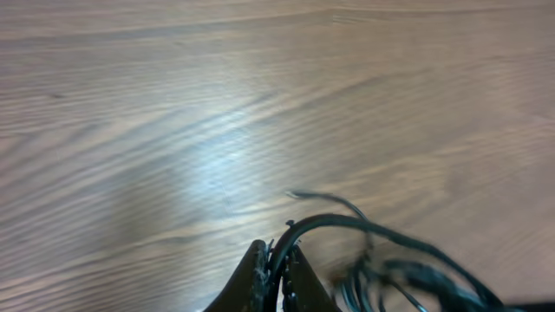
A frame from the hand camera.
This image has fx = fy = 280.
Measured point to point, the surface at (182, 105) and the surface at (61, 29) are 0.131 m apart.
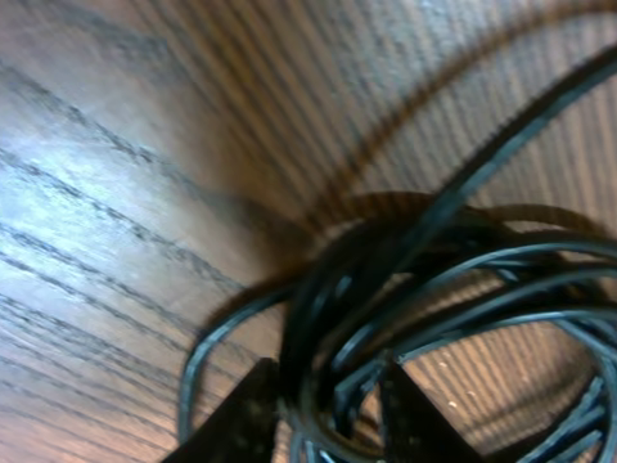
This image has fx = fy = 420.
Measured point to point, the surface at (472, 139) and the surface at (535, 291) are 0.039 m apart.
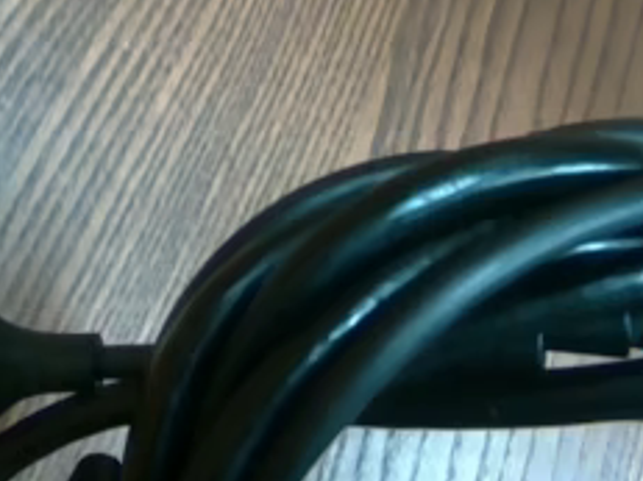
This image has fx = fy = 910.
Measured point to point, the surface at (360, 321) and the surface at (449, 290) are 0.009 m apart.
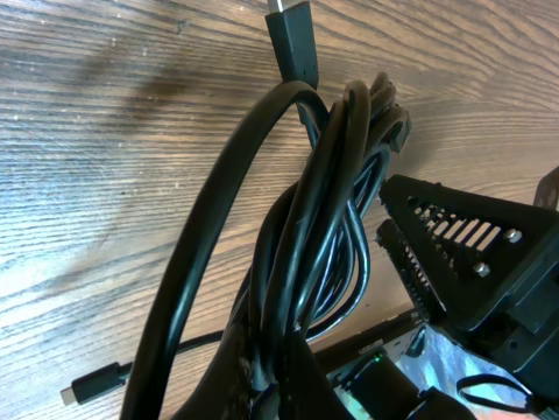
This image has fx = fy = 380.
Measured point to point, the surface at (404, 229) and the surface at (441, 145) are 0.180 m apart.
